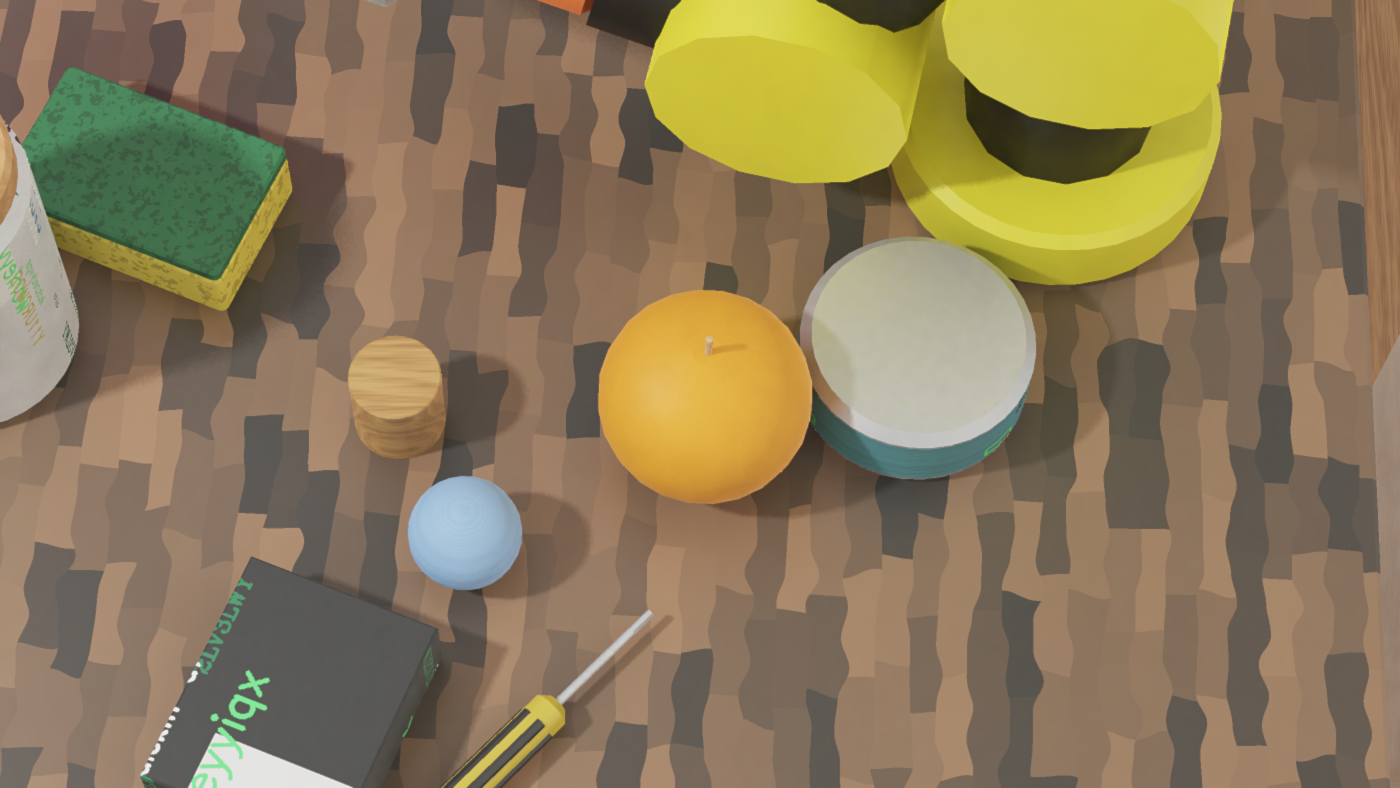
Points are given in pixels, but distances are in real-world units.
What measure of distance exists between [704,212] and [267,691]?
254mm

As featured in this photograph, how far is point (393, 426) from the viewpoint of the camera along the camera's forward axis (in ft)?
3.50

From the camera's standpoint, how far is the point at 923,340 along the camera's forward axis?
1079mm

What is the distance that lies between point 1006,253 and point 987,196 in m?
0.02

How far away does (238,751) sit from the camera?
101.1 centimetres

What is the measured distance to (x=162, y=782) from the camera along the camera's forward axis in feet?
3.30

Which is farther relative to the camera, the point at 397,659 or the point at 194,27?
the point at 194,27

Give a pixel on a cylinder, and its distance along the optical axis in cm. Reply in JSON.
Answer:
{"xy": [397, 397], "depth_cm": 106.3}

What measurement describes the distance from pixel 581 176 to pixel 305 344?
124 millimetres

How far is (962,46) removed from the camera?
101.5cm

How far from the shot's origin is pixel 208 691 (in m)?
1.02

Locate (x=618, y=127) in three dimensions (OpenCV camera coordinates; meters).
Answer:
(-0.031, -0.102, 1.154)

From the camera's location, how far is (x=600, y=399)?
1058 millimetres

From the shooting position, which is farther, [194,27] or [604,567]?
[194,27]

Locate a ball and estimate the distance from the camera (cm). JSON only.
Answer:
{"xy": [464, 533], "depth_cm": 103.8}

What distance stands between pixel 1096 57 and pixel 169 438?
1.176 ft

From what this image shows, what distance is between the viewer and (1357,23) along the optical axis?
195.8 centimetres

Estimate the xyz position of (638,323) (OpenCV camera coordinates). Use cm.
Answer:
(-2.1, -2.5, 105.3)

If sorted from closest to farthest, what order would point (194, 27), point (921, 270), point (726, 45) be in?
point (726, 45), point (921, 270), point (194, 27)
